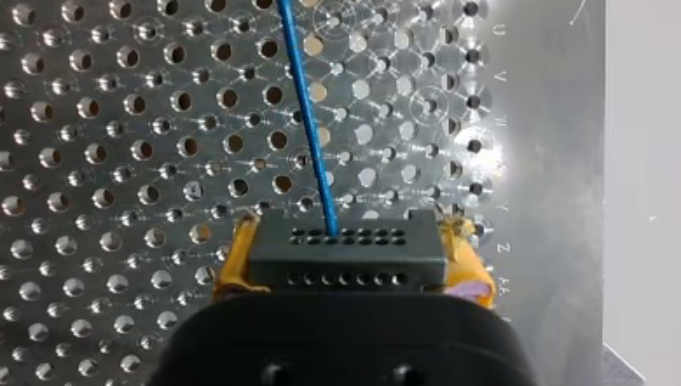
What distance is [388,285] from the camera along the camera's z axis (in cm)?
11.1

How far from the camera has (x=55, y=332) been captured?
26.2 cm

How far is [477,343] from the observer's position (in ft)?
0.252

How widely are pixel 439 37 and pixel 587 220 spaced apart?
118 millimetres

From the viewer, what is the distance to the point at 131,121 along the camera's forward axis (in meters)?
0.248

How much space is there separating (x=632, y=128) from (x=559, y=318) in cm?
10.3

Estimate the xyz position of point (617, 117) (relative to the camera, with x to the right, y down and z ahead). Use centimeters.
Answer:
(13.8, -3.7, 26.3)

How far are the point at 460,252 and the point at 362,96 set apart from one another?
0.147 m

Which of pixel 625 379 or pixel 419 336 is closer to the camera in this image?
pixel 419 336

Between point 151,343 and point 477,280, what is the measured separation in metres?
0.205

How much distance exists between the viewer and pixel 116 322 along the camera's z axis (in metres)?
0.262

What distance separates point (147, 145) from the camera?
252 millimetres

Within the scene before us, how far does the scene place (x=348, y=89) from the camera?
0.823 ft

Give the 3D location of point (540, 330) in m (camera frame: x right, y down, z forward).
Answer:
(0.104, 0.072, 0.269)

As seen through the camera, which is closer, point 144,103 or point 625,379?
point 144,103

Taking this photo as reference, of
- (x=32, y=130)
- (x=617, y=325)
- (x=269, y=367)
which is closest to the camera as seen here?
(x=269, y=367)

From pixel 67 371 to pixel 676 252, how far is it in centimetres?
32.1

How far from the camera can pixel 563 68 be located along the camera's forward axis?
25.4cm

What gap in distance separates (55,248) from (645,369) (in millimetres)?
317

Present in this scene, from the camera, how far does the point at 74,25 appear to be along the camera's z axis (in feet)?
0.791

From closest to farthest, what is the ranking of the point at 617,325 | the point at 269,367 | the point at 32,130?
the point at 269,367
the point at 32,130
the point at 617,325

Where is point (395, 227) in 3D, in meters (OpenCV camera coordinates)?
(0.013, 0.008, 0.120)

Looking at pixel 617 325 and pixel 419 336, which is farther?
pixel 617 325
